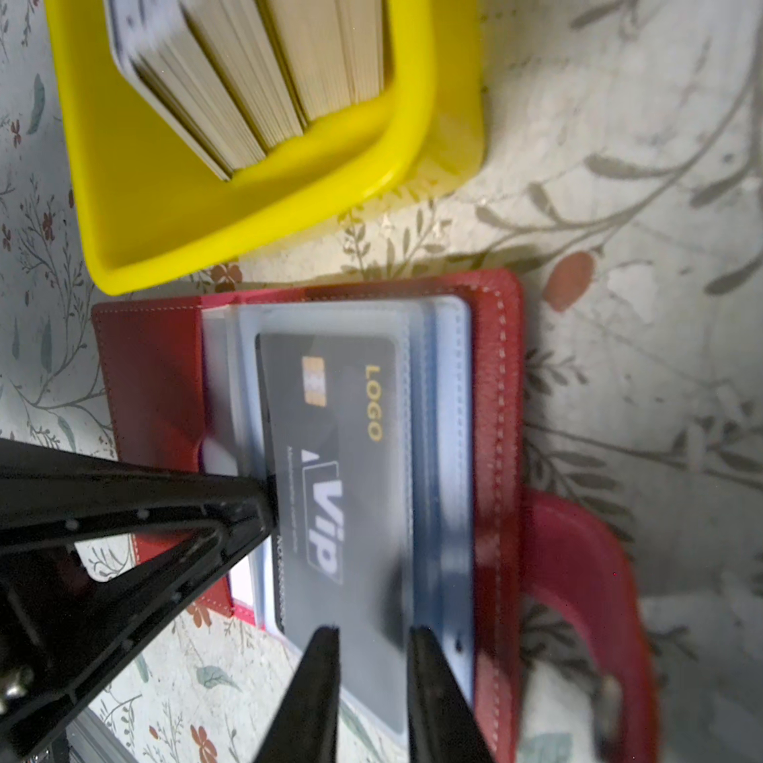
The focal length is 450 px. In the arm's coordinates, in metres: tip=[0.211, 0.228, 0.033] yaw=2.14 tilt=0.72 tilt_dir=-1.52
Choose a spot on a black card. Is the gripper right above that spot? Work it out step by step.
Black card: at (334, 475)
Spot straight below the gripper: (396, 628)
Offset right in the image ≈ -0.019 m
Offset up in the image ≈ 0.030 m
Image right, in the arm's axes = (cos(yaw), sin(yaw)) = (cos(2.14), sin(2.14)) = (-0.539, 0.842)
Image up, in the arm's axes = (-sin(yaw), cos(yaw)) = (-0.842, -0.539)
Move = offset right × image right + offset up × image up = -0.019 × (-0.539, 0.842) + 0.030 × (-0.842, -0.539) = (-0.015, -0.032) m
New position = tip + move = (0.211, 0.228) + (-0.015, -0.032) = (0.196, 0.196) m
Length of the move = √((-0.015)² + (-0.032)²) = 0.035 m
Lined up (within 0.02 m)? 0.035 ≥ 0.02, so no
